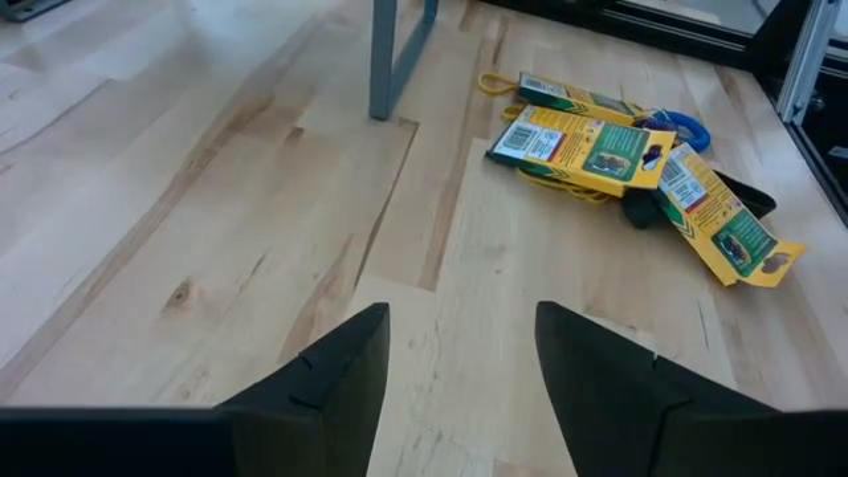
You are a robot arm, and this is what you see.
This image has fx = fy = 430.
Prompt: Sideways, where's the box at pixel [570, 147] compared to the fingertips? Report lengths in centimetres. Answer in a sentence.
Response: To be in line with the box at pixel [570, 147], the fingertips should slide 9.3 centimetres to the right.

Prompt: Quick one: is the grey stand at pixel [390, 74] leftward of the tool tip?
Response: Yes.

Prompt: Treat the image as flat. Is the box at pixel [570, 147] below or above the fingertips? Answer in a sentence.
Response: In the image, the box at pixel [570, 147] is above the fingertips.

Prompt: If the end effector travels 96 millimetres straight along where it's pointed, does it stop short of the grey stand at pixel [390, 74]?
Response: Yes.

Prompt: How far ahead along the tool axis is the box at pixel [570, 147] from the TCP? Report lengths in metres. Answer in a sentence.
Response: Moving straight along its axis, the tool tip reaches the level of the box at pixel [570, 147] after 0.220 metres.

